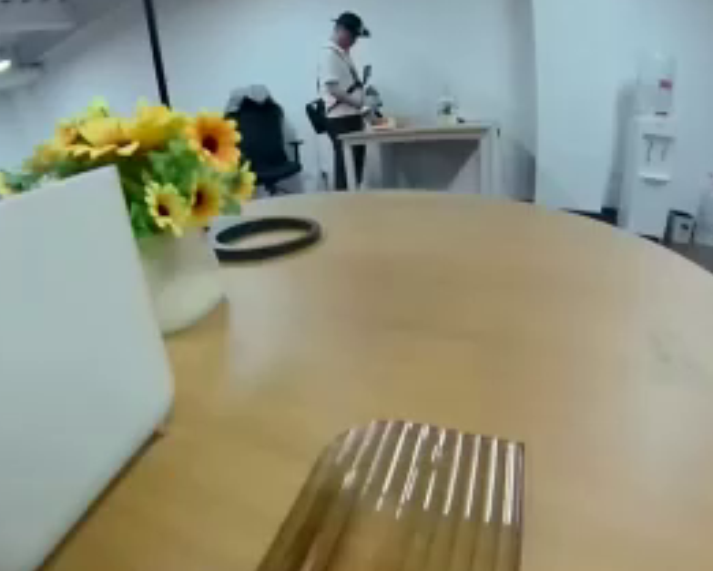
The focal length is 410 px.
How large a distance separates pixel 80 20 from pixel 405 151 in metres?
3.80

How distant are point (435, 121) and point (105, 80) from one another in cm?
344.8

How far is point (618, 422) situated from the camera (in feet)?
0.55

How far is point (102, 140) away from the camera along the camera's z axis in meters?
0.23

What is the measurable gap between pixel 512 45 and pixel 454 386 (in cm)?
343.1

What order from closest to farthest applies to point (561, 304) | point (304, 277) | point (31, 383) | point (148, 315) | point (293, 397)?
1. point (31, 383)
2. point (148, 315)
3. point (293, 397)
4. point (561, 304)
5. point (304, 277)

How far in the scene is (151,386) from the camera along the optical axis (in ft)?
0.50

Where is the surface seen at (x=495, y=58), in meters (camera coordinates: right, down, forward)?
(1.040, -1.660, 2.978)

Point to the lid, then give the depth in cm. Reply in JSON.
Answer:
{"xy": [441, 509], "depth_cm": 13.3}

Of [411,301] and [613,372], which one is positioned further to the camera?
[411,301]

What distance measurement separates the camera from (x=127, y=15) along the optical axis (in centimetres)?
358.0

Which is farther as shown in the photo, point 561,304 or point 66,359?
point 561,304

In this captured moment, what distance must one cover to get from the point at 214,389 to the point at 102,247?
0.348 feet

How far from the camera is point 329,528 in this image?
0.12 meters

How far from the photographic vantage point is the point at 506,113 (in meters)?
3.10

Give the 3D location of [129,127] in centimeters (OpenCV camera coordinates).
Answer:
(-13.7, -10.7, 23.7)

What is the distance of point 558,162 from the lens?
299.4cm

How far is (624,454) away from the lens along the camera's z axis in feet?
0.48
